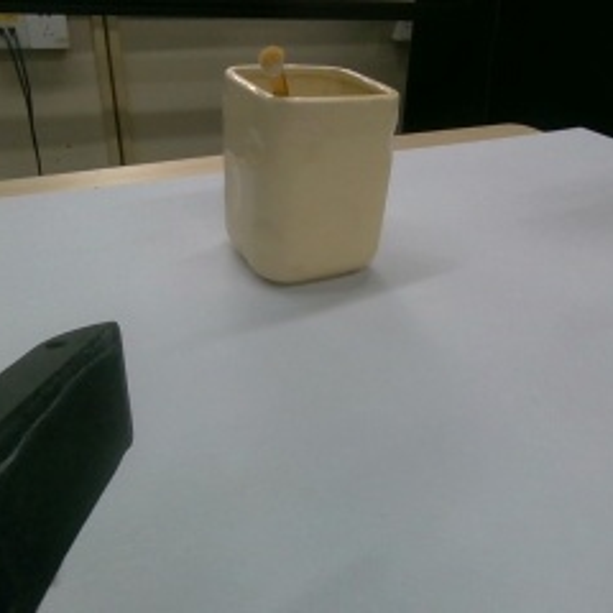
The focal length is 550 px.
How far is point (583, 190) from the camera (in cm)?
52.1
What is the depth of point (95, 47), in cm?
130.8
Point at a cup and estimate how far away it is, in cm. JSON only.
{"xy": [307, 139], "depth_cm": 28.0}
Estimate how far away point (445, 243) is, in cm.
40.1
